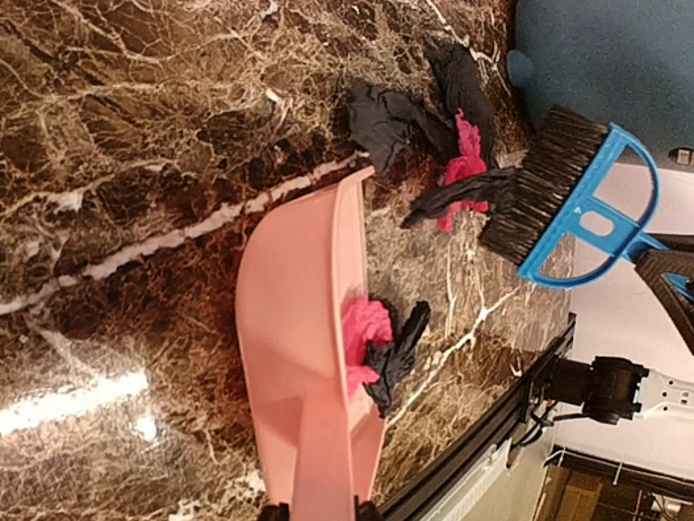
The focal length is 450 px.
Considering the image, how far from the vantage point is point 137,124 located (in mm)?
135

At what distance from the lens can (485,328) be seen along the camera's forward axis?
1.279 ft

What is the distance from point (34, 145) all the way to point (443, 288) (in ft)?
0.874

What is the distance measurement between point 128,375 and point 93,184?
6.7 cm

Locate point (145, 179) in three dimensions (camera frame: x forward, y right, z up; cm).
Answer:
(14.0, -6.7, 2.8)

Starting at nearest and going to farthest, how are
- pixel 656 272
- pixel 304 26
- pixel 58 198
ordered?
pixel 58 198, pixel 304 26, pixel 656 272

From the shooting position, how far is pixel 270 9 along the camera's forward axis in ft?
0.564

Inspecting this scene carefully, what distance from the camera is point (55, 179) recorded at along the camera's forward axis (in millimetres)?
116

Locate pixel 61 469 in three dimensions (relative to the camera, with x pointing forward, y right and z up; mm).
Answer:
(121, -97, -71)

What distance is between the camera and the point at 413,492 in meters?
0.327

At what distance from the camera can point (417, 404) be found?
30.6 cm

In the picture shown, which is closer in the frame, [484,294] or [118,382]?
[118,382]

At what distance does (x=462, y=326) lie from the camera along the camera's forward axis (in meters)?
0.348

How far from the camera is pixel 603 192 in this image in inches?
26.74

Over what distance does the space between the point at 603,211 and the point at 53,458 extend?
27.2 centimetres

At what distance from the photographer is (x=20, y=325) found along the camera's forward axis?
110 millimetres

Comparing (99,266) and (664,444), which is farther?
(664,444)

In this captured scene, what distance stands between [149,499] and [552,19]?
1.465 ft

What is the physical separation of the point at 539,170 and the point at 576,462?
79.9 centimetres

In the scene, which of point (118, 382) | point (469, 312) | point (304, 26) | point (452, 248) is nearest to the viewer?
point (118, 382)

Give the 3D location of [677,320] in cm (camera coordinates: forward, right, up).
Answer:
(22.2, 20.2, -3.3)

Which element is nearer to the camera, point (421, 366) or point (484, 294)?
point (421, 366)

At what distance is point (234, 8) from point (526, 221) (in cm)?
18.0
